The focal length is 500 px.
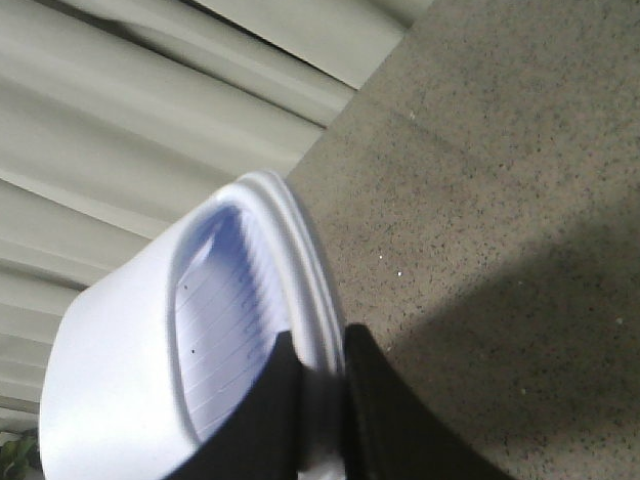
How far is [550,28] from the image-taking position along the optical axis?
363 mm

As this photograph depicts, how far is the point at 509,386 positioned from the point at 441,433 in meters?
0.244

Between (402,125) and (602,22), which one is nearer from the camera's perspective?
(602,22)

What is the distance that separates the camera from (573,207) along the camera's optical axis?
0.967ft

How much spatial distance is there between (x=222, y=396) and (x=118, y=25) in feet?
1.807

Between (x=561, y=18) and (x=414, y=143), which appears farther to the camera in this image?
(x=414, y=143)

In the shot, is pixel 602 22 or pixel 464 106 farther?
pixel 464 106

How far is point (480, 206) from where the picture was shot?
0.363 metres

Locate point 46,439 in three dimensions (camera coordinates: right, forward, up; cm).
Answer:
(-8.5, 15.9, -6.2)

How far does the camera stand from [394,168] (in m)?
0.485

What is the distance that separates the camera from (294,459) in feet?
0.221

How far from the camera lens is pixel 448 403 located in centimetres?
32.8

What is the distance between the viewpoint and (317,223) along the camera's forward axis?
0.595 metres

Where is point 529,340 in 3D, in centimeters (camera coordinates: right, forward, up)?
(12.1, 29.0, -5.8)

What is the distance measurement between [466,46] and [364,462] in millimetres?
451

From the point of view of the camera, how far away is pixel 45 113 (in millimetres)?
690

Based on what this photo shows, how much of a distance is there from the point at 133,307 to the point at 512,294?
0.237 m

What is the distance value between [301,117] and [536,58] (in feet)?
1.206

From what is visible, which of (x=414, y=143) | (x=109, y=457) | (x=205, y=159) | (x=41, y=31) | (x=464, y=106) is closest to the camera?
(x=109, y=457)

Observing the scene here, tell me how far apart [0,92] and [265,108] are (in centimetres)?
35.1

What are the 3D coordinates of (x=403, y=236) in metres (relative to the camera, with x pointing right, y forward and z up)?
(0.073, 0.433, 0.003)

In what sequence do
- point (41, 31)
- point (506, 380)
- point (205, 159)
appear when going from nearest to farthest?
point (506, 380) < point (41, 31) < point (205, 159)

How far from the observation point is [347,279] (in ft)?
1.612
